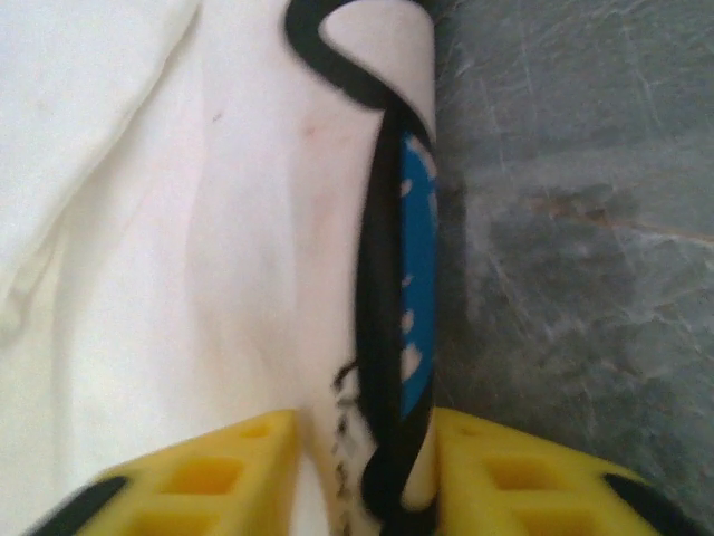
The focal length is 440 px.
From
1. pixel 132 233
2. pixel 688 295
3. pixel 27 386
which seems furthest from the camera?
pixel 27 386

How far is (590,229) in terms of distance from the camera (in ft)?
0.278

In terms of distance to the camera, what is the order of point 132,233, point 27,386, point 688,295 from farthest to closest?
point 27,386 > point 132,233 > point 688,295

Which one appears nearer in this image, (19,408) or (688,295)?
(688,295)

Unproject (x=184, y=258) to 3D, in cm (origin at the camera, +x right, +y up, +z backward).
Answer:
(-4.7, 0.2, -11.4)

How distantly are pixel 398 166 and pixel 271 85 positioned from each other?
0.113ft

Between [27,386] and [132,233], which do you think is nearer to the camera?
[132,233]

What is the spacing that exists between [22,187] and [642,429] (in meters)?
0.183

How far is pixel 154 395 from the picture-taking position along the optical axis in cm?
12.2

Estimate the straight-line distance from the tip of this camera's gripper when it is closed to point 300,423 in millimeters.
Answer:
17

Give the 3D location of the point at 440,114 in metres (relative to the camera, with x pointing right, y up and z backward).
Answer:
(0.017, 0.033, -0.095)

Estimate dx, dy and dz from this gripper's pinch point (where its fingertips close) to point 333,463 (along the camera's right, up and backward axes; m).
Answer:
(-0.005, 0.000, 0.017)

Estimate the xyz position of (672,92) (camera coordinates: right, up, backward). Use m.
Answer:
(0.057, 0.031, -0.079)

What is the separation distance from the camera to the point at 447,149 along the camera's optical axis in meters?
0.094

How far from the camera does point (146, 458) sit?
69 mm

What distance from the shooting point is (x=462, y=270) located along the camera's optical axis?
0.094 metres

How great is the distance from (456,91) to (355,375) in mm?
63

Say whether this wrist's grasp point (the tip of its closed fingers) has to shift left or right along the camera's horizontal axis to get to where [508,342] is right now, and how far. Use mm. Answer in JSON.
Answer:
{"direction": "right", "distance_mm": 30}

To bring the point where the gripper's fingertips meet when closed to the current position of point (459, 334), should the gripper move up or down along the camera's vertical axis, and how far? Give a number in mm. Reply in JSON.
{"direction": "up", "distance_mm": 20}

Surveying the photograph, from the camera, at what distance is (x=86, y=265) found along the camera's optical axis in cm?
13.3

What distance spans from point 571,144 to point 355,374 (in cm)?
6.1

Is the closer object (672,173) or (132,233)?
(672,173)

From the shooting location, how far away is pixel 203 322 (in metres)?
0.110

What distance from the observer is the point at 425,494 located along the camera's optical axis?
0.248ft

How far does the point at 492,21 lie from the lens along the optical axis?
0.294ft

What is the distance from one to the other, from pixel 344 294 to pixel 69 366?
11.5cm

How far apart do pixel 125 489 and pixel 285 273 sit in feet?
0.146
